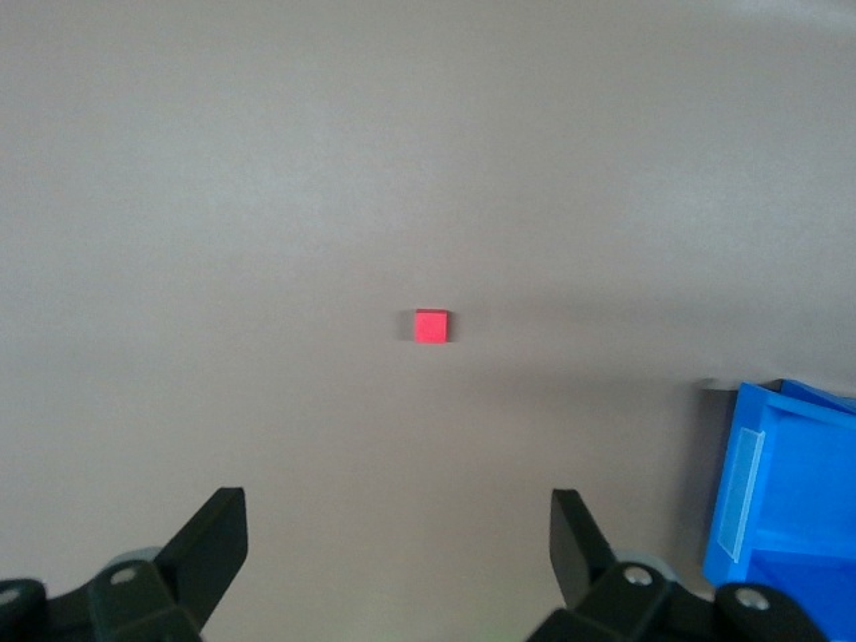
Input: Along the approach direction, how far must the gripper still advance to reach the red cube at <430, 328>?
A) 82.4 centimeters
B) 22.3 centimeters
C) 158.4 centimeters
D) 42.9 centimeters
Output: D
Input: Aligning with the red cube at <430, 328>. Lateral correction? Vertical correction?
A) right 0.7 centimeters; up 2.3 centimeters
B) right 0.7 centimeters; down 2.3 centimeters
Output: A
